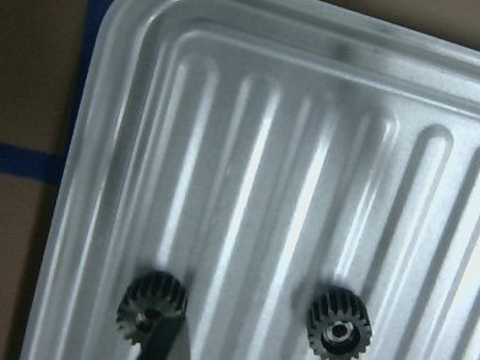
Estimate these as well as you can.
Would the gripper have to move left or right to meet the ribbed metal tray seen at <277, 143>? Left.
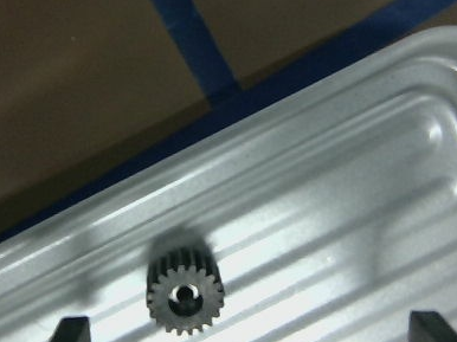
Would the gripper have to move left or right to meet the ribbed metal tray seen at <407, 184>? Right.
